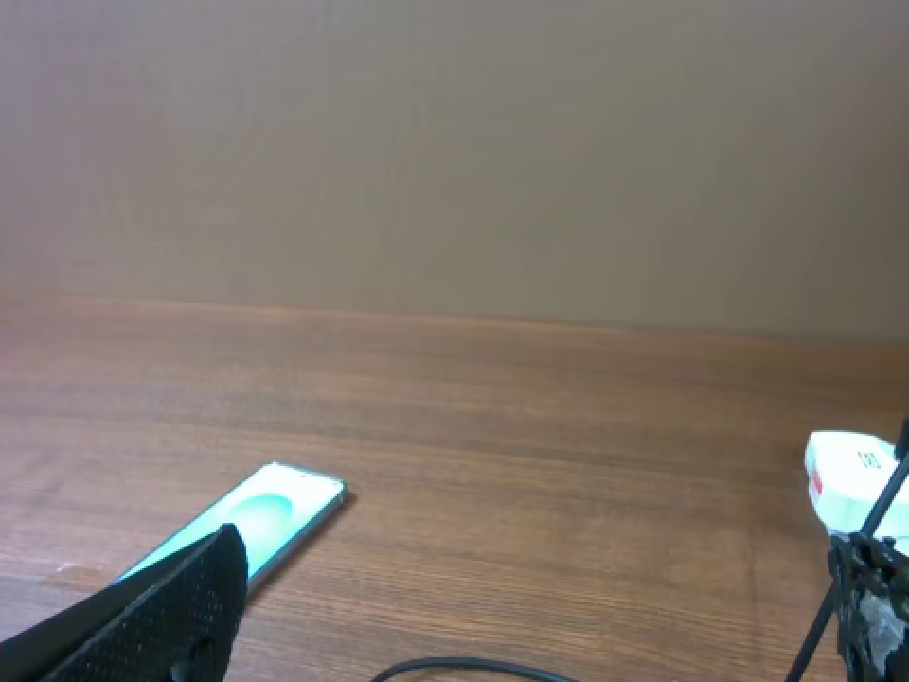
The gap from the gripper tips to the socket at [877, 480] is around two hundred eighty-eight millimetres.
